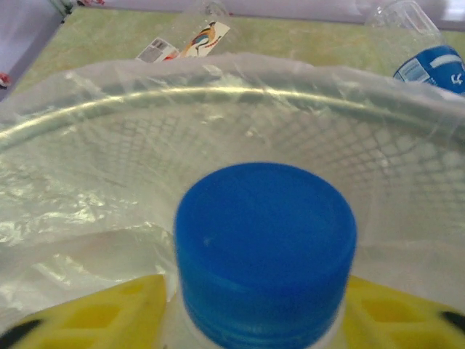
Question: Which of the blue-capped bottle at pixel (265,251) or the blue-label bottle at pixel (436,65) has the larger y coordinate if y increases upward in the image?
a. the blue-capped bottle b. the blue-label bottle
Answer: b. the blue-label bottle

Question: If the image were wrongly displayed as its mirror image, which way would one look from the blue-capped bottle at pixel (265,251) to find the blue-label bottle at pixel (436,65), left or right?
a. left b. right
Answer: a. left

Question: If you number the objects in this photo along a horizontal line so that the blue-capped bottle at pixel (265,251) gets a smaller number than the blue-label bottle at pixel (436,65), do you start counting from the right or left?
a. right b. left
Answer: b. left

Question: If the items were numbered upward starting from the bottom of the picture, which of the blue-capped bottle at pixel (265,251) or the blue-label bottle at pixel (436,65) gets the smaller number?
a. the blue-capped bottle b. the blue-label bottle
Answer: a. the blue-capped bottle

